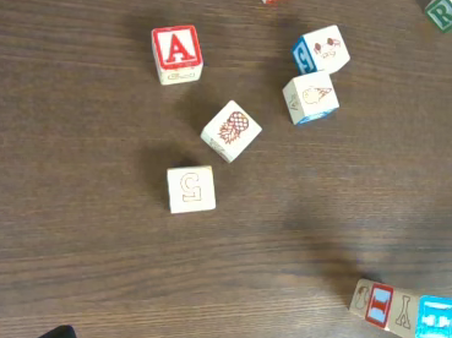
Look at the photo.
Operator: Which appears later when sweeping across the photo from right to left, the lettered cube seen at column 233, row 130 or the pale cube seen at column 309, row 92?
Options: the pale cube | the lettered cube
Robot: the lettered cube
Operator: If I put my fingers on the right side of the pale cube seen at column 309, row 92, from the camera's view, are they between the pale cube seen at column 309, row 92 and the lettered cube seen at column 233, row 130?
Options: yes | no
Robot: no
